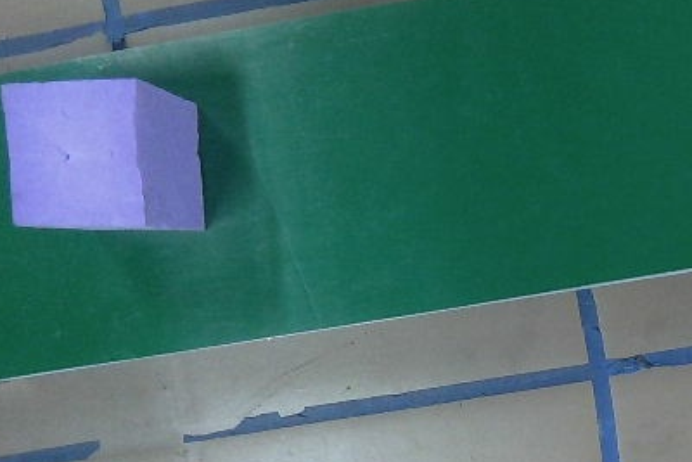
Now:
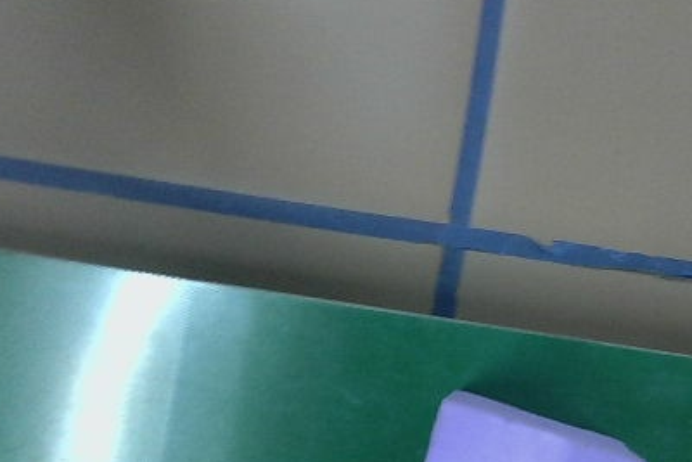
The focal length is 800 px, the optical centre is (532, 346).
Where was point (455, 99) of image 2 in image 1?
out of view
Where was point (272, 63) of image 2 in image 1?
out of view
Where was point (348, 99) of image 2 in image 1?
out of view
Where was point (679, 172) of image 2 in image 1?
out of view
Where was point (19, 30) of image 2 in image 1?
out of view
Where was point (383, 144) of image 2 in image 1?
out of view
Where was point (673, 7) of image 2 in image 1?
out of view
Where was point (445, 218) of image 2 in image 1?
out of view
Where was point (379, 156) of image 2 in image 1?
out of view
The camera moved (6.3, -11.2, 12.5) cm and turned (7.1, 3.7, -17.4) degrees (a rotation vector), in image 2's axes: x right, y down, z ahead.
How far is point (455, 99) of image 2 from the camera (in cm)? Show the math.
Match in image 1: out of view, so can't triangulate
Estimated depth ~ 34.8 cm
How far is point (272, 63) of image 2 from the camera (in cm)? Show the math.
Match in image 1: out of view, so can't triangulate
Estimated depth ~ 34.7 cm
